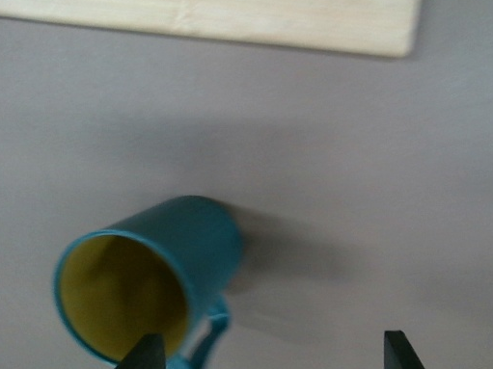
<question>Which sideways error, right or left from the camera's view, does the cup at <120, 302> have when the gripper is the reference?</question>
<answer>Left</answer>
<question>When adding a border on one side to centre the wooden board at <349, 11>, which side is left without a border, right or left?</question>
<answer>Left</answer>
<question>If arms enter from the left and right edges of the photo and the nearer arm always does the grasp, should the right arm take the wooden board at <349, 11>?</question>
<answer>Yes</answer>
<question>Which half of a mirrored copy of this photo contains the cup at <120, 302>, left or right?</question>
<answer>Right</answer>
